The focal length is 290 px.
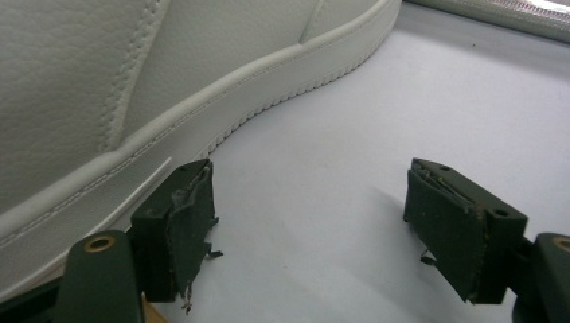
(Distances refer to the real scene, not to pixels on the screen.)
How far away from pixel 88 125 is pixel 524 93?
18.9 centimetres

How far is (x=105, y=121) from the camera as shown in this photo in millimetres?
78

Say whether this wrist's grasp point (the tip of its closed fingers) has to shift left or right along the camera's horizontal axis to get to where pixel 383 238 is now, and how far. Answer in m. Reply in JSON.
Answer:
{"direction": "right", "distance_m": 0.026}

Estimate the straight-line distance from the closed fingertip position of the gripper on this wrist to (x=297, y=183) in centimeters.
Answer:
0.6

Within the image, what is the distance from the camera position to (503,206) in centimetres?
6.3

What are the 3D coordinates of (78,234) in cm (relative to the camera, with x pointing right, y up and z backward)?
(-6.1, -2.2, -8.6)

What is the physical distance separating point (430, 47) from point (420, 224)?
135 millimetres

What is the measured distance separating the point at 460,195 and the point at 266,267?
0.200ft

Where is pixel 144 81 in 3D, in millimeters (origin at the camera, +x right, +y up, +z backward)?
(-40, 23, -83)

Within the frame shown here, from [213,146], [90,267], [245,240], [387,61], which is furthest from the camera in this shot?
[387,61]

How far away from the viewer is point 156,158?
0.328 ft

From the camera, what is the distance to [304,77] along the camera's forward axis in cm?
14.1

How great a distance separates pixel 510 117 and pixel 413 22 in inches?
3.73

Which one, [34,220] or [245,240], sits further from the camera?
[245,240]

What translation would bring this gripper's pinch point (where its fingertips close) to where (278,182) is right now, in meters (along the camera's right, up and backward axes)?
(-0.011, -0.002, -0.005)

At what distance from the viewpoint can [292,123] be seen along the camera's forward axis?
0.451ft

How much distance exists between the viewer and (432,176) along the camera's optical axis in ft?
0.267

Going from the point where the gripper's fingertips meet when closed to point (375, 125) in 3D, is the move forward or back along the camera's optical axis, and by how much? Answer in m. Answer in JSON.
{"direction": "forward", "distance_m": 0.023}

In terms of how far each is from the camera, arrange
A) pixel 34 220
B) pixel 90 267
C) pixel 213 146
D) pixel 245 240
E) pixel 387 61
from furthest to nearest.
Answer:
pixel 387 61
pixel 213 146
pixel 245 240
pixel 34 220
pixel 90 267

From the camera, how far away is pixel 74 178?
3.12 inches

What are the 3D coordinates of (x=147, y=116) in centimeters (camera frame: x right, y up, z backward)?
(-4.3, 1.4, -9.1)

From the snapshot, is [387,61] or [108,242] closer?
[108,242]

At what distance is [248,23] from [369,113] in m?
0.071

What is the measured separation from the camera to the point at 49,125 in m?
0.067

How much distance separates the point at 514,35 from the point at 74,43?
230mm

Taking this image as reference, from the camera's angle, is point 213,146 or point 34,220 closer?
point 34,220

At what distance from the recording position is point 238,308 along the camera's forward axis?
0.291 feet
